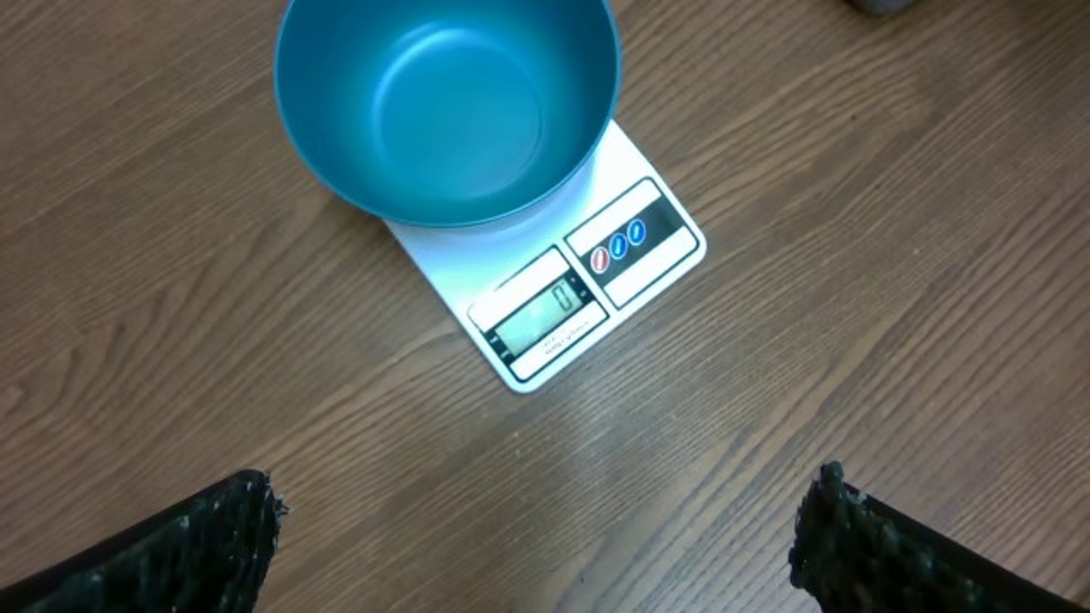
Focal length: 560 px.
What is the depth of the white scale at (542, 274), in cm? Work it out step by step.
Physical size ~ 15.3 cm
Edges: (453, 313), (651, 165)
Size in the image = sqrt((651 - 453)**2 + (313 - 165)**2) = 247 px
Distance from the camera = focal length * physical size / size in the image = 560 * 15.3 / 247 = 34.7 cm
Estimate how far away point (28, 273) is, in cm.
35.3
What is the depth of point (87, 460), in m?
0.335
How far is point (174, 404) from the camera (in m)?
0.341
